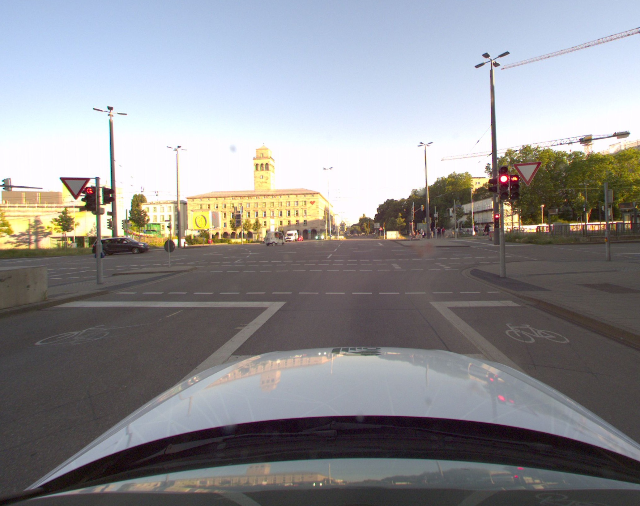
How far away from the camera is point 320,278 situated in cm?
1019

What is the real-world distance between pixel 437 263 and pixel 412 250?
7714mm

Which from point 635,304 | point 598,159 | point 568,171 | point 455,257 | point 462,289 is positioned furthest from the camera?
point 568,171

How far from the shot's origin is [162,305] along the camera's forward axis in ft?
23.4

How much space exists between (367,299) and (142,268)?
1407cm

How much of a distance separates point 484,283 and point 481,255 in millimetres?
8281

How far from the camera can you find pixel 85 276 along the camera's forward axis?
572 inches

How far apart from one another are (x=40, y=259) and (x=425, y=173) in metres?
45.1

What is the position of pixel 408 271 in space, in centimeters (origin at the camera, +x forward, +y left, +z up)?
(1164, -356, -71)

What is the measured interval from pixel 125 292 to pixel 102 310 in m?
2.09

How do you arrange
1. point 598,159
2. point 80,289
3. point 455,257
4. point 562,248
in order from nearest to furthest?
point 80,289
point 455,257
point 562,248
point 598,159

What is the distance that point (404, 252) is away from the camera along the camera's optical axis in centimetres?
1991

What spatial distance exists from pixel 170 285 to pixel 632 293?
12245 millimetres

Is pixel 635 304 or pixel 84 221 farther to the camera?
pixel 84 221

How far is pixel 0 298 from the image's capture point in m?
6.66

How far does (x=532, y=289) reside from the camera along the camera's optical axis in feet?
23.6

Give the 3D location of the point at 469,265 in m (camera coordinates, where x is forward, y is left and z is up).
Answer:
(12.82, -6.73, -0.56)

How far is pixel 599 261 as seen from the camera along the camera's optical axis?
11940 millimetres

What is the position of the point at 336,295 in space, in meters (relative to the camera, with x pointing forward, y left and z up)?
(7.56, -0.47, -1.03)

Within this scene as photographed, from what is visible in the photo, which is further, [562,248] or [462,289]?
[562,248]

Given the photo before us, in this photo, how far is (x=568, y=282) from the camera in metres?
7.91

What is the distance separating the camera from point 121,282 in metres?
11.0

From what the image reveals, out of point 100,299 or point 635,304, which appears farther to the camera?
point 100,299
